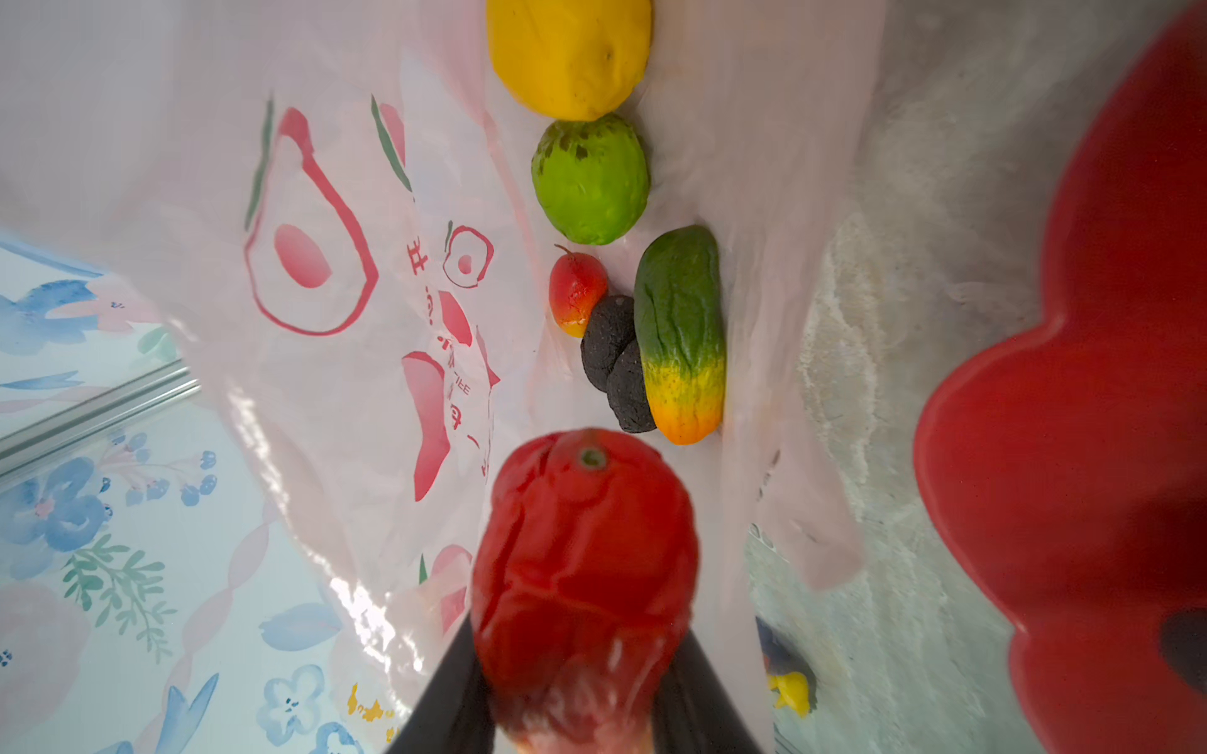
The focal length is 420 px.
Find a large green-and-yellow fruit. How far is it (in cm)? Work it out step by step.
Pixel: (676, 291)
Edge pixels: (671, 231), (689, 444)
Apparent size = √((689 - 671)² + (444 - 231)²) = 214 px
True size ≈ 11.6 cm
Depth = focal length × true size / apparent size = 420 × 11.6 / 214 = 22.8 cm
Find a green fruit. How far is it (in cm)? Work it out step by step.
Pixel: (588, 161)
Edge pixels: (535, 188), (649, 173)
Apparent size = √((649 - 535)² + (188 - 173)²) = 115 px
True size ≈ 6.4 cm
Depth = focal length × true size / apparent size = 420 × 6.4 / 115 = 23.4 cm
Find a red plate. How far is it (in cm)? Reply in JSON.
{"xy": [1062, 443], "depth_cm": 9.7}
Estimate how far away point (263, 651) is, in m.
0.501
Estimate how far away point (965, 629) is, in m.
0.196
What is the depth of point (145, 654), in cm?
48.6
